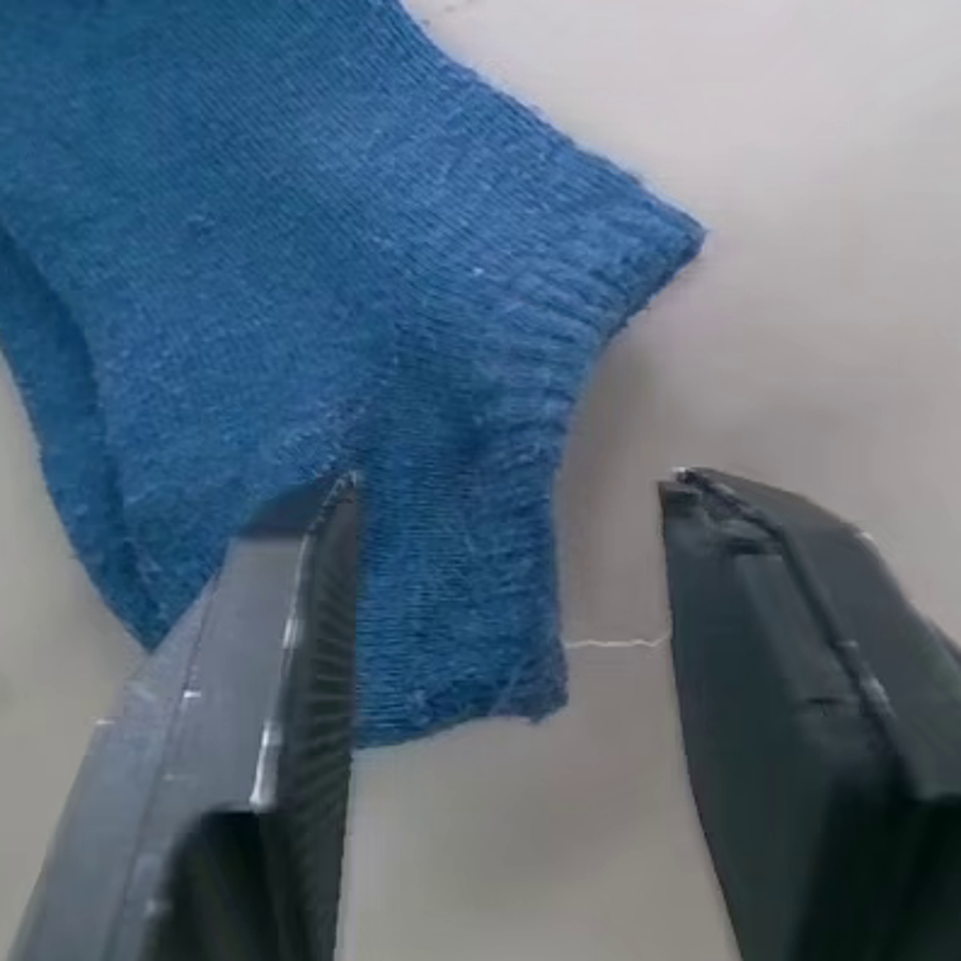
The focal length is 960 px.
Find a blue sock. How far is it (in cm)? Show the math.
Pixel: (265, 250)
Edges: (67, 528), (449, 59)
Span in pixels = √((449 − 67)² + (528 − 59)²) = 605 px
True span ≈ 9.0 cm
Distance = focal length × true span ÷ span in pixels = 960 × 9.0 ÷ 605 = 14.3 cm
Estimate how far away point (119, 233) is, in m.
0.144
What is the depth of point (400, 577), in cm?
11.3
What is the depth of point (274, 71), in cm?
15.1
